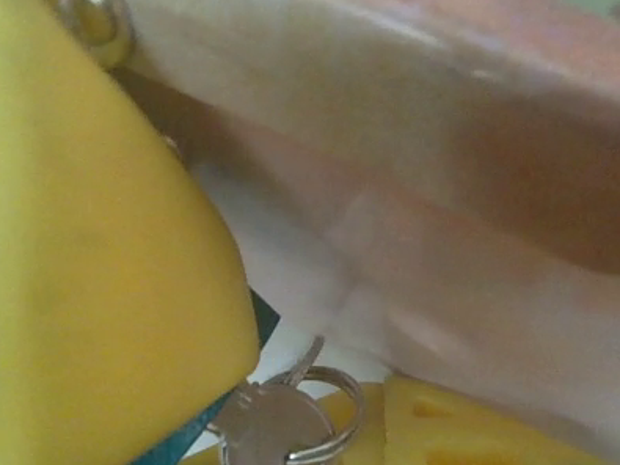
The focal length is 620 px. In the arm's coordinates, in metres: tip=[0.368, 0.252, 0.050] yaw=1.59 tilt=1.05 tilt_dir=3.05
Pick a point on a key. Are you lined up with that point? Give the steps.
Key: pixel (258, 453)
Where the gripper would land, going straight down: (385, 414)
Gap right in the image ≈ -0.018 m
Gap up in the image ≈ -0.009 m
Image right, in the arm's axes = (cos(yaw), sin(yaw)) = (cos(1.59), sin(1.59)) = (-0.019, 1.000)
Image up, in the arm's axes = (-sin(yaw), cos(yaw)) = (-1.000, -0.019)
Move = gap right × image right + gap up × image up = -0.018 × (-0.019, 1.000) + (-0.009) × (-1.000, -0.019) = (0.009, -0.018) m
Goal = tip + move = (0.368, 0.252) + (0.009, -0.018) = (0.377, 0.234) m
Length of the move = √(0.009² + (-0.018)²) = 0.02012 m
Lined up (within 0.02 m)? 0.02012 ≥ 0.02, so no
